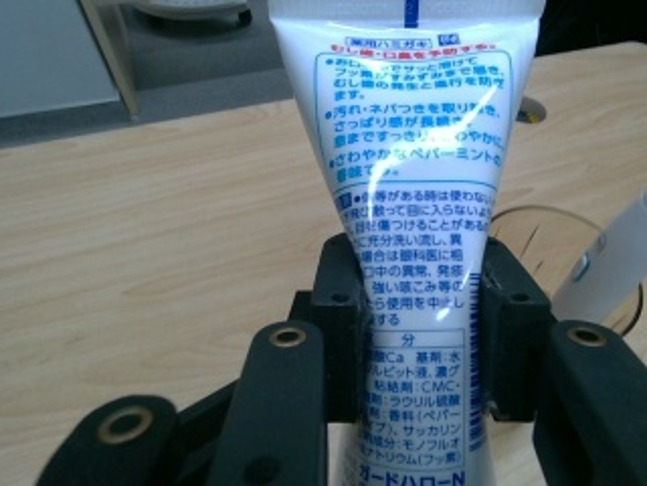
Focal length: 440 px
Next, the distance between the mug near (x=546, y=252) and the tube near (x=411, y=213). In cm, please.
17.3
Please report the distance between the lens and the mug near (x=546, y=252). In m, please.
0.225
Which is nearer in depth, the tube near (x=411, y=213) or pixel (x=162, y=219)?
tube near (x=411, y=213)
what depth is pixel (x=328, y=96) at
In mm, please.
90
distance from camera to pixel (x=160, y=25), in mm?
1662
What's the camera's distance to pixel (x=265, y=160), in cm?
38.5
